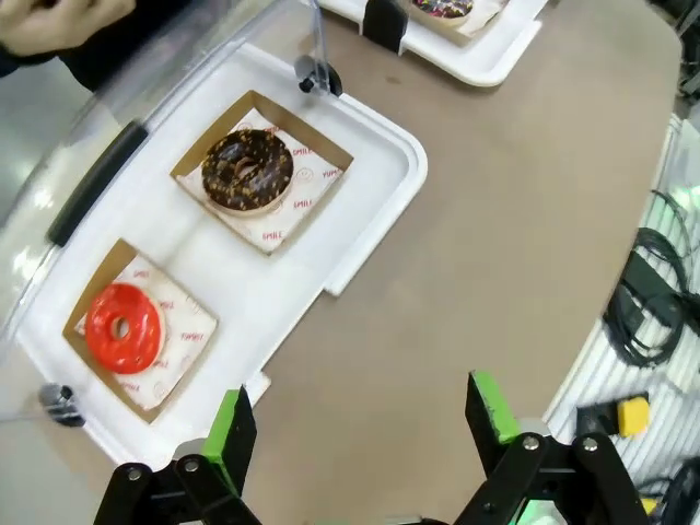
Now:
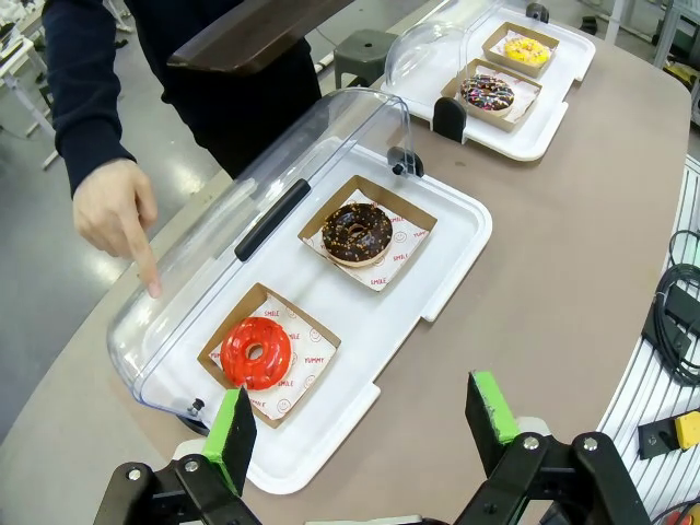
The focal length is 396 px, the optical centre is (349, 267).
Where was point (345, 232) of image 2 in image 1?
[229, 170]
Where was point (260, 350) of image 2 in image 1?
[127, 326]
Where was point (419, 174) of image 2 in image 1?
[335, 93]
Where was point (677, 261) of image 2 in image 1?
[642, 226]
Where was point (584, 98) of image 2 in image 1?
[560, 21]
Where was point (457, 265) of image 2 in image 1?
[376, 221]
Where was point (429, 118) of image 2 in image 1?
[358, 19]
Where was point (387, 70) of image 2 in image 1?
out of view
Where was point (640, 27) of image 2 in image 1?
out of view
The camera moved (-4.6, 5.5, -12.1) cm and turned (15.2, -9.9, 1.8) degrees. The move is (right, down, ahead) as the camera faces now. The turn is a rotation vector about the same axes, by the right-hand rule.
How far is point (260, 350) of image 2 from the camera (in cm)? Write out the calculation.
Same point in image 1: (127, 326)
Lens distortion: too large to triangulate
Estimated depth: about 47.3 cm
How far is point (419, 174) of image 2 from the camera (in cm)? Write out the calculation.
Same point in image 1: (335, 93)
Lens distortion: too large to triangulate
Estimated depth: about 54.5 cm
